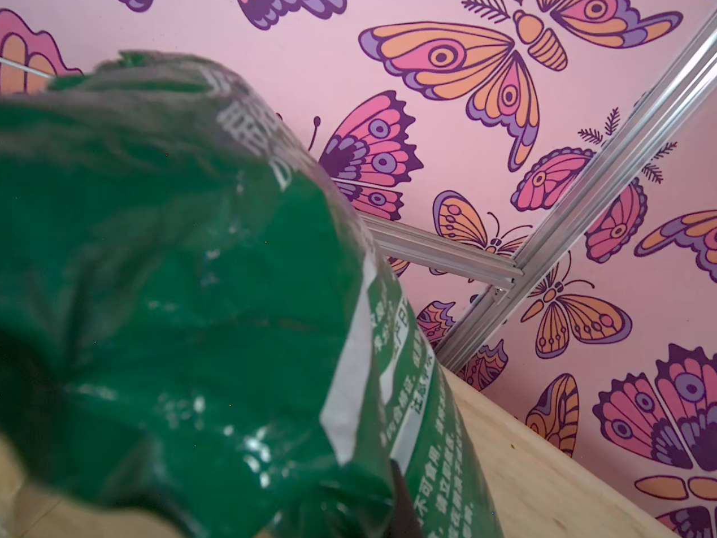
Tell me if pixel x=694, y=458 is farther away than pixel x=634, y=90.
no
Which is nearer to us in this shot, pixel x=446, y=18 or pixel x=66, y=517?
pixel x=66, y=517
Is it more than 10 centimetres from the camera to pixel x=138, y=40?
yes
Pixel x=88, y=54 or pixel x=521, y=153: which one is farther away from the camera?
pixel x=521, y=153
Distance from pixel x=694, y=458 to pixel x=66, y=517, in cm?
46.9
Measure how far pixel x=88, y=54 and pixel x=446, y=18 are from each other. (Unit: cm)
31.5
